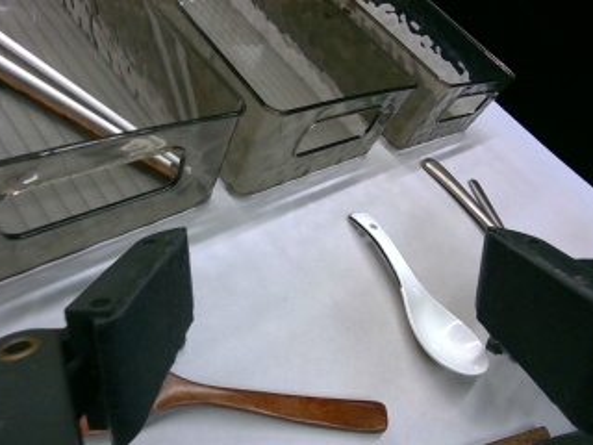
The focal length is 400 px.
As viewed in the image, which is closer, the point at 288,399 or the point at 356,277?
the point at 288,399

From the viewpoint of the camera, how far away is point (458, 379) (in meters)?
0.251

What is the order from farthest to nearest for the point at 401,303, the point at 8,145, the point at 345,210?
1. the point at 345,210
2. the point at 401,303
3. the point at 8,145

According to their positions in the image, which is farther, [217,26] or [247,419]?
[217,26]

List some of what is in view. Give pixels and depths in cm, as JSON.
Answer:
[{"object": "brown wooden spoon", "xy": [282, 406], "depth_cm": 19.4}]

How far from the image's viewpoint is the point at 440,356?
23.3cm

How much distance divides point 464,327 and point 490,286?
18.8 centimetres

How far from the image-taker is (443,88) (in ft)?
1.072

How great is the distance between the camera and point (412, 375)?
240 millimetres

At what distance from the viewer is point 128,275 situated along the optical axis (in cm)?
7.5

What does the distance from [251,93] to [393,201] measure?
167 mm

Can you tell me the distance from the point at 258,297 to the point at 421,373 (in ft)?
0.362

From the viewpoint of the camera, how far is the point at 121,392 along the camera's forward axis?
0.067 metres

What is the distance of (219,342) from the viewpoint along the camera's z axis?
20.8 centimetres

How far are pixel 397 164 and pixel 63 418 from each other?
352 mm

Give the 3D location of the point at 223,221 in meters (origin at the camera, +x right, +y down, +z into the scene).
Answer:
(-0.046, -0.001, 0.256)

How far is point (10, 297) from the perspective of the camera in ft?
0.603

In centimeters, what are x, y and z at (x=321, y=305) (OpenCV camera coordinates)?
(1.6, 5.1, 24.6)
